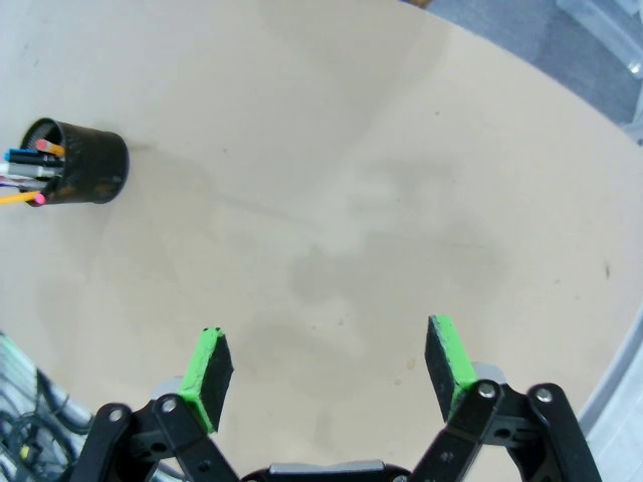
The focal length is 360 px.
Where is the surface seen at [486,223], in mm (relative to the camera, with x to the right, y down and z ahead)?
(149, -22, 308)

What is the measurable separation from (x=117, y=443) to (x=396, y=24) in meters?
0.36

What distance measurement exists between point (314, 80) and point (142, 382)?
14.82 inches

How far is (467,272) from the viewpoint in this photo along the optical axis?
1.033 feet

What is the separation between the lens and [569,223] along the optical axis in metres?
0.30

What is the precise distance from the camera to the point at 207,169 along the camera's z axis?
0.33m

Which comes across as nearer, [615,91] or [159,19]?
[159,19]

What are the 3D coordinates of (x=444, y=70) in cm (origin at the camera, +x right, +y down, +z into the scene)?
(11.3, -16.3, 29.6)

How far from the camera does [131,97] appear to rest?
1.099 feet

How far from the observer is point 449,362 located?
107 mm

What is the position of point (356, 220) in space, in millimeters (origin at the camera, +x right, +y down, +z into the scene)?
(30, -25, 322)

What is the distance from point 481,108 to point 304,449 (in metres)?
0.39

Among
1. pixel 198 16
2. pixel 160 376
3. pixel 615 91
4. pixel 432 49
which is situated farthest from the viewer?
pixel 615 91

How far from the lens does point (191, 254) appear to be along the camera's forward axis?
34.4 cm

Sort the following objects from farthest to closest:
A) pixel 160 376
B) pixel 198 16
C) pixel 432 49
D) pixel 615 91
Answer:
pixel 615 91 → pixel 160 376 → pixel 198 16 → pixel 432 49

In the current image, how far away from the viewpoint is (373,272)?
1.067 ft

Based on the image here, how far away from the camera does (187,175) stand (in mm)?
336

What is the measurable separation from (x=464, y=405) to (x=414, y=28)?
1.077 feet

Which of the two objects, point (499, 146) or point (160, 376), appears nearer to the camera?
point (499, 146)

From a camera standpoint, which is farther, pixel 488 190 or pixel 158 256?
pixel 158 256

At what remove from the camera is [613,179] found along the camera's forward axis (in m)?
0.28

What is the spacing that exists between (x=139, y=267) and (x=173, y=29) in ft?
0.85

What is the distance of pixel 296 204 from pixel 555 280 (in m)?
0.26
